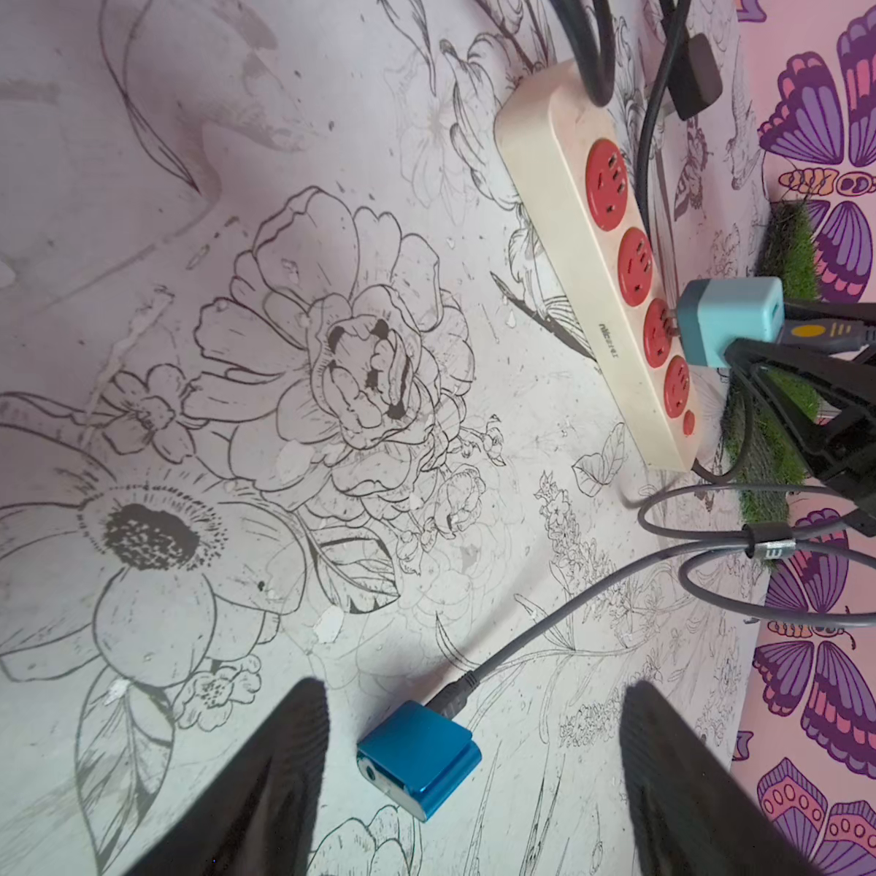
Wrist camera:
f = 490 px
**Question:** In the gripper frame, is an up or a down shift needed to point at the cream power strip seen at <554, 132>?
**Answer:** up

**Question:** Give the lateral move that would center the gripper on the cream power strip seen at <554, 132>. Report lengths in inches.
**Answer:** right: 1.2

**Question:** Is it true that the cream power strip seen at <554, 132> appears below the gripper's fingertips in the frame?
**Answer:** no

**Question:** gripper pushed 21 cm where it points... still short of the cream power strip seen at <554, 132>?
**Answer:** no

